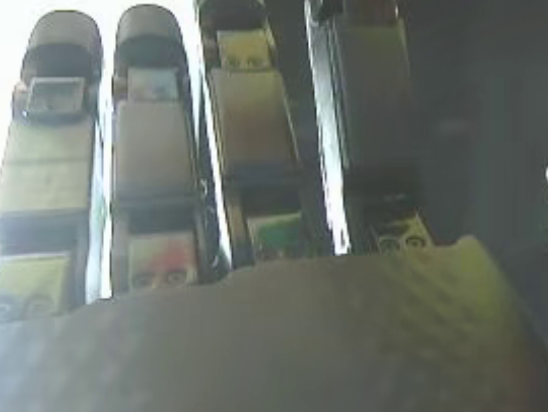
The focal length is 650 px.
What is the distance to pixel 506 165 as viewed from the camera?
2.281 feet

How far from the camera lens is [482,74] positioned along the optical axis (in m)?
0.674

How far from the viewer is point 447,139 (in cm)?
70.8

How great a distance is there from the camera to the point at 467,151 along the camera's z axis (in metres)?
0.704
